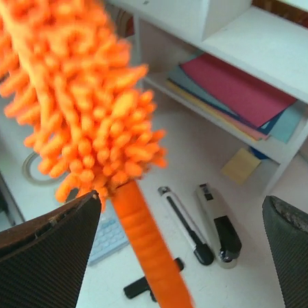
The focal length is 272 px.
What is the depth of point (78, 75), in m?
0.179
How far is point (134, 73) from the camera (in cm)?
19.6
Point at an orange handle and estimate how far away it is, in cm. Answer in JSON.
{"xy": [147, 253], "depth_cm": 20.4}
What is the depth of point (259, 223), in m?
0.503
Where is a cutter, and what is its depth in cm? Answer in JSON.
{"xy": [185, 225], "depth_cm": 48.0}
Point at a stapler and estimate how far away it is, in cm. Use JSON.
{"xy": [220, 223], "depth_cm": 44.3}
